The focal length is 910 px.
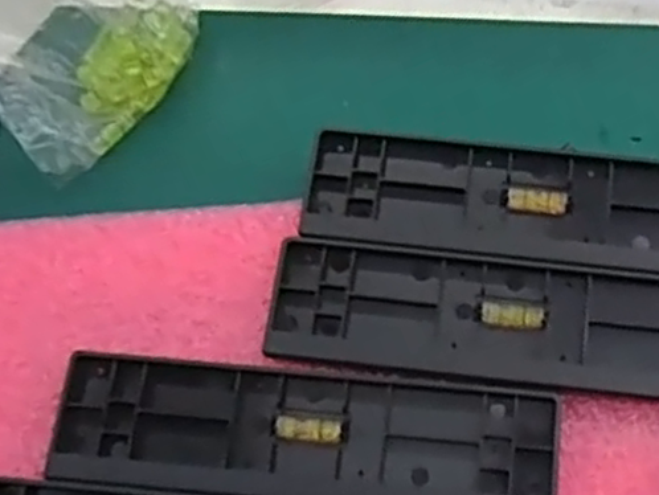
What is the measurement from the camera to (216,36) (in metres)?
0.382

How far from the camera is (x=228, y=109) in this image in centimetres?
37.3

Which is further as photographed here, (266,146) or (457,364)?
(266,146)

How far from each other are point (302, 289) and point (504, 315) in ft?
0.224

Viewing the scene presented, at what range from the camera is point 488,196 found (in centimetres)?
31.5

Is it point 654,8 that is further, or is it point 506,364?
point 654,8

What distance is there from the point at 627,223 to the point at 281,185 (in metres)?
0.131

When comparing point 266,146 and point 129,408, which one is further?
point 266,146

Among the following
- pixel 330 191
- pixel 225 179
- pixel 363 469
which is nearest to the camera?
pixel 363 469

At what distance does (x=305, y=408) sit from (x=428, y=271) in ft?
0.202

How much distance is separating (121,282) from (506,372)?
0.136 metres

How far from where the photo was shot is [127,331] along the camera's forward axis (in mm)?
317

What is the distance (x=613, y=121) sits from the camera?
34.7 centimetres

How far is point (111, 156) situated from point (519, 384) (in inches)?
7.26

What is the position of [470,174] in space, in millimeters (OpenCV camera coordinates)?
(50, -26, 319)

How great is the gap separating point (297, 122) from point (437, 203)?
7.6 centimetres

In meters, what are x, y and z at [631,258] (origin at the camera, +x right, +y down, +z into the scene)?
(0.102, 0.003, 0.298)

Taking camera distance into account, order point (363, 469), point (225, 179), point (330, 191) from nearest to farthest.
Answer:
point (363, 469), point (330, 191), point (225, 179)

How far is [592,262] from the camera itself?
0.299 m

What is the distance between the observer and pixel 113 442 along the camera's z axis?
296 mm

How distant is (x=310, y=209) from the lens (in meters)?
0.318

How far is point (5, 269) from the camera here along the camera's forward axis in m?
0.331

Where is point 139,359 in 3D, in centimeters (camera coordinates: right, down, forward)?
(-6.1, 3.7, 30.5)
